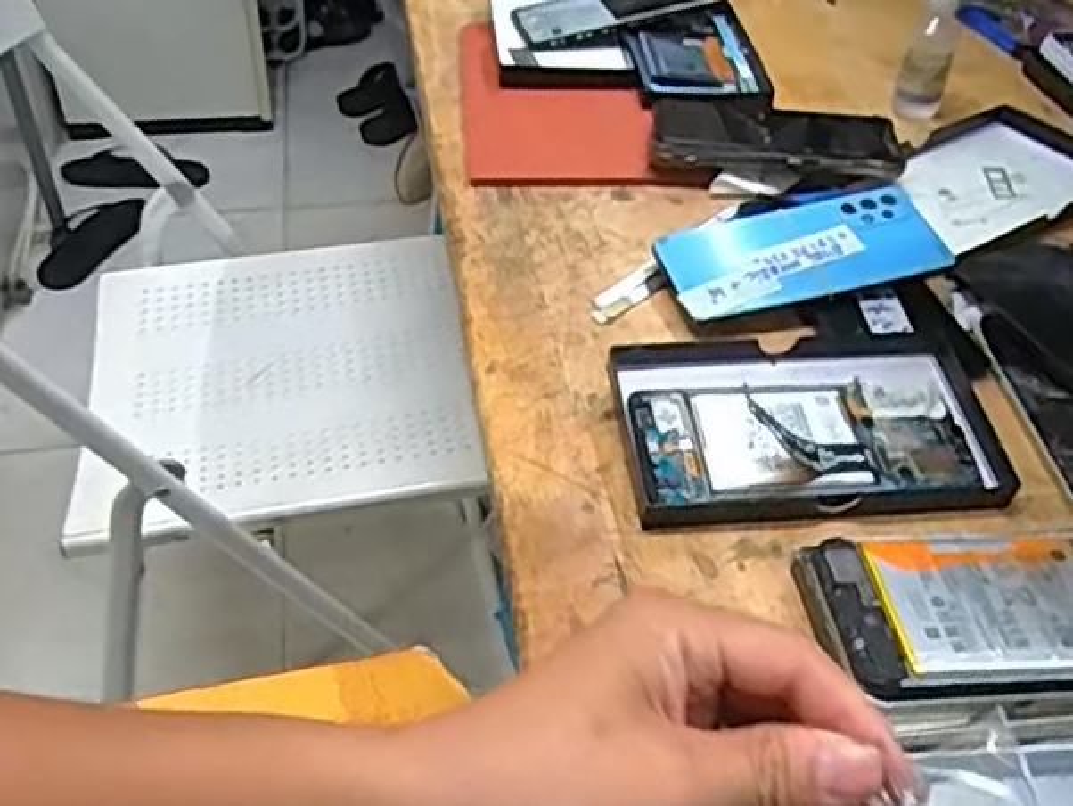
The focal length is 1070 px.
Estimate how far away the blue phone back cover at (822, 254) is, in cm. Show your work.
Opposite edges: (668, 282), (928, 225)
Real span ≈ 15.3 cm
Span in pixels = √((928 − 668)² + (282 − 225)²) = 266 px
Distance from the camera = focal length × real span / span in pixels = 1070 × 15.3 / 266 = 61.5 cm
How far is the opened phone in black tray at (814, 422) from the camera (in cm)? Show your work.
Opposite edges: (625, 440), (988, 417)
Real span ≈ 17.7 cm
Span in pixels = √((988 − 625)² + (440 − 417)²) = 364 px
Distance from the camera = focal length × real span / span in pixels = 1070 × 17.7 / 364 = 52.0 cm
